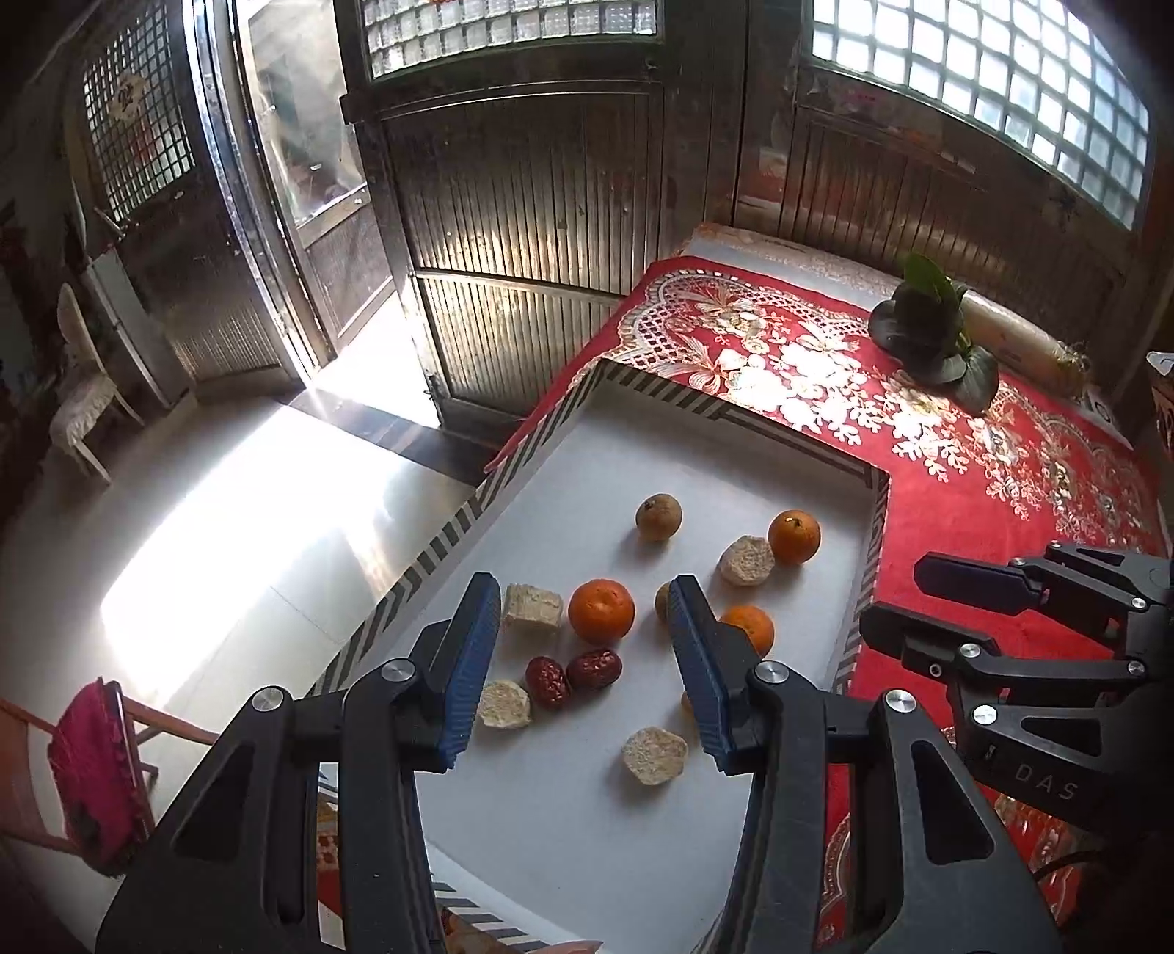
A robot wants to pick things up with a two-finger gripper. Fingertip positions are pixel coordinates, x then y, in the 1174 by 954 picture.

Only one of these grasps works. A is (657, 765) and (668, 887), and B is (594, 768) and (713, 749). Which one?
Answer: B

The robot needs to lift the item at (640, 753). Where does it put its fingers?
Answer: [[635, 710], [671, 799]]

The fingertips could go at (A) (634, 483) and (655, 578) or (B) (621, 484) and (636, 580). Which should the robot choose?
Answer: A

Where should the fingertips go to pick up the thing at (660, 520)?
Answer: [[619, 518], [696, 533]]

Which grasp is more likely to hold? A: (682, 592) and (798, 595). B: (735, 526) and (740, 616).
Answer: B

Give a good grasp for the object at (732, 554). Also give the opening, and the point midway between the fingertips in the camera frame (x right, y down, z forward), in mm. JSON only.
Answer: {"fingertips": [[706, 547], [779, 591]], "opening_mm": 51, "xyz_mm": [94, 52, 248]}

